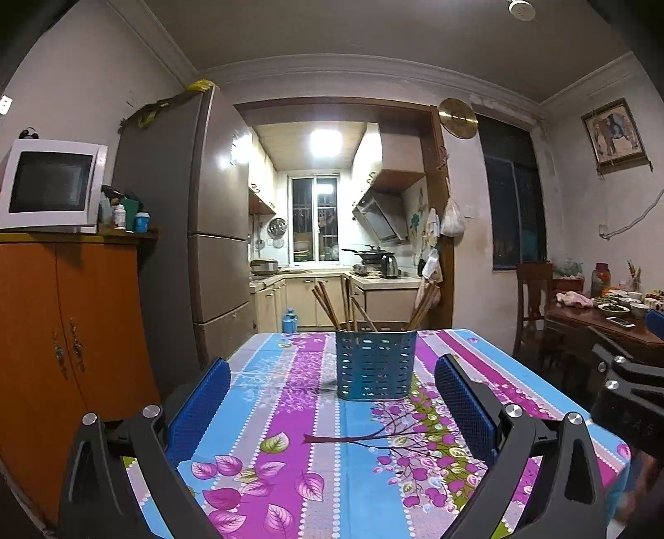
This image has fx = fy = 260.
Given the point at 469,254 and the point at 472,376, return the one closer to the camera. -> The point at 472,376
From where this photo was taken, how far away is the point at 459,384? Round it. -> 4 inches
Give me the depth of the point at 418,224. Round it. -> 84 inches
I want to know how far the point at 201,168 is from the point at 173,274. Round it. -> 17 inches
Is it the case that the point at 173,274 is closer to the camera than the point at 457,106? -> Yep
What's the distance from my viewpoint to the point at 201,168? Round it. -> 33 inches
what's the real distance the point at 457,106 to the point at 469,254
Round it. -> 46 inches
